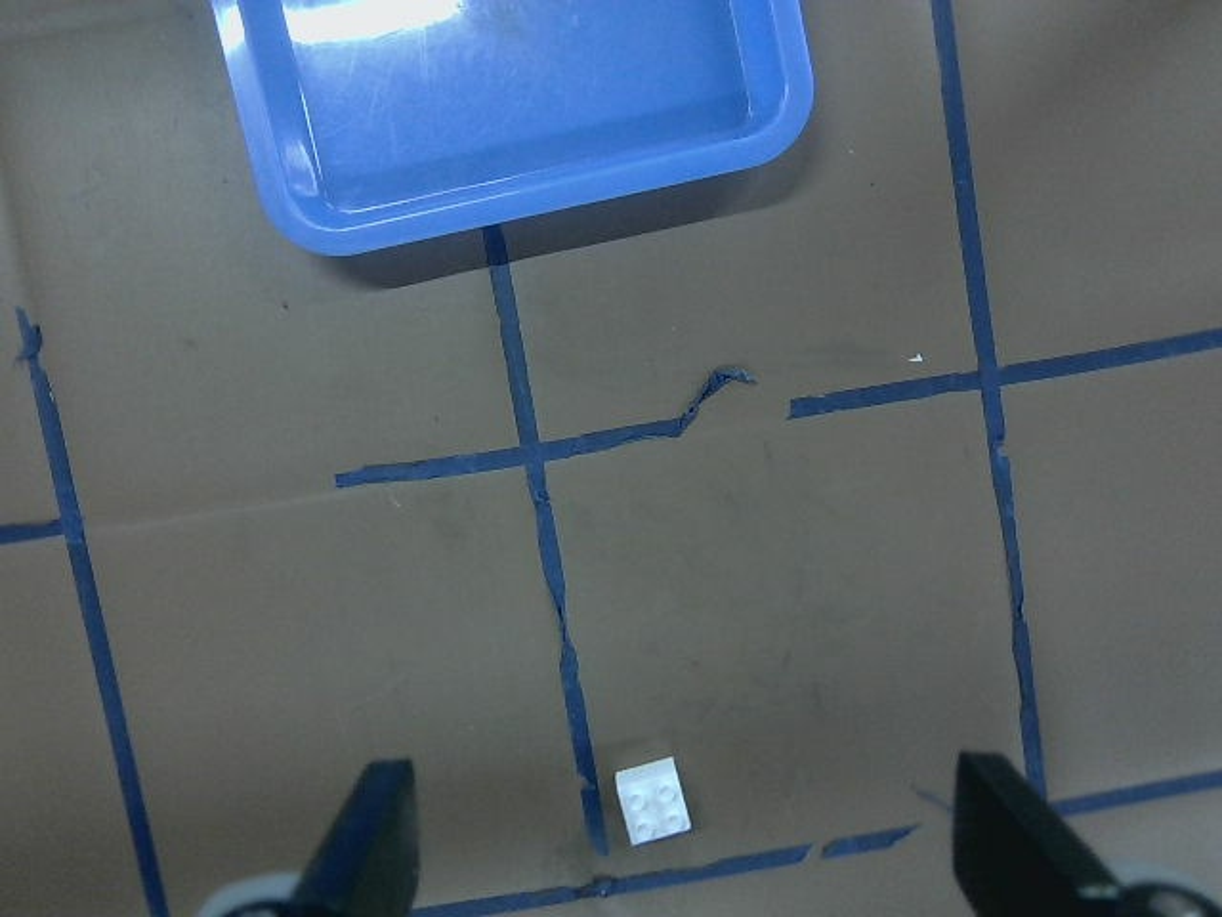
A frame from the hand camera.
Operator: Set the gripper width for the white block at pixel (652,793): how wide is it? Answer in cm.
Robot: That'd be about 3.1 cm.
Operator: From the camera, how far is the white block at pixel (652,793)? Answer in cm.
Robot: Roughly 45.2 cm from the viewpoint.
